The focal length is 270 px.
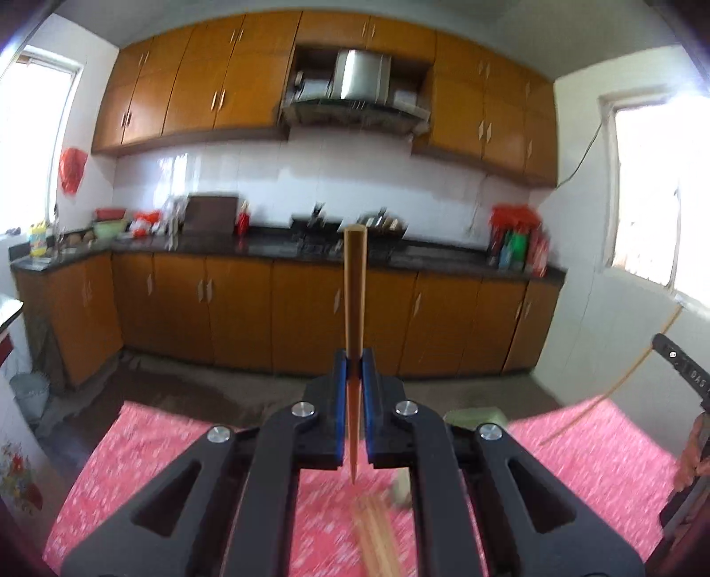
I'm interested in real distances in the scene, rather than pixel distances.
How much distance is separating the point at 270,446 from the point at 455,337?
5.344ft

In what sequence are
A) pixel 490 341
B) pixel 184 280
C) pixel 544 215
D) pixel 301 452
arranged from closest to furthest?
pixel 301 452, pixel 184 280, pixel 490 341, pixel 544 215

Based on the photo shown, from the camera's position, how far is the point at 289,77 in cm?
123.2

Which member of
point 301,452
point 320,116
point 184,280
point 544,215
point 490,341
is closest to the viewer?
point 301,452

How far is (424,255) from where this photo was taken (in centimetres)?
171.8

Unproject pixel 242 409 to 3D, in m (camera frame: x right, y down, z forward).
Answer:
(-0.568, 0.608, 1.215)

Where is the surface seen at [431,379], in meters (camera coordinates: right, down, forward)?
(0.515, 0.589, 1.681)

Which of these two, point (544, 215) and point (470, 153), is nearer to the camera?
point (470, 153)

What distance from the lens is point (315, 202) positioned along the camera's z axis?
1.779 m

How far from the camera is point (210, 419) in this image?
3.568ft

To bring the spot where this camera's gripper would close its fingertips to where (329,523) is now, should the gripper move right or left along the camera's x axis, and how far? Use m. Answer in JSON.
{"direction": "left", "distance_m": 0.031}

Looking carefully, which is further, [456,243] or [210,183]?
[456,243]

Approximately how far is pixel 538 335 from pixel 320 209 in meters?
1.697

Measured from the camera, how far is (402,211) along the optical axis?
6.075 ft

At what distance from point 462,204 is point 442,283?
2.697ft

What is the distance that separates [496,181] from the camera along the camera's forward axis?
1.842 metres

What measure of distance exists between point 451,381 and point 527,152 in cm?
168.5

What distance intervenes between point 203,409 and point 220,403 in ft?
0.350

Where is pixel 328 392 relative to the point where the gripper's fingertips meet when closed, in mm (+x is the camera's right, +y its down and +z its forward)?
(-8, 1, -41)

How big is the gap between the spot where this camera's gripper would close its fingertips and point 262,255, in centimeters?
126.8

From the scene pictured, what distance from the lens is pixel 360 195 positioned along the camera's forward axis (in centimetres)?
179.5

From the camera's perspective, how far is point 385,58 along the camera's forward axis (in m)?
1.251

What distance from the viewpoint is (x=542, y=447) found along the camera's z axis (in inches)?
15.14

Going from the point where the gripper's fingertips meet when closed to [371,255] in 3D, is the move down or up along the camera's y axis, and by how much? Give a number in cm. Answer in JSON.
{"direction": "up", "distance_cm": 21.7}

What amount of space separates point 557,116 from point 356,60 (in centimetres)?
159.7

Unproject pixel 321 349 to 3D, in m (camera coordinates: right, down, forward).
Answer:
(-0.174, 0.332, 1.477)
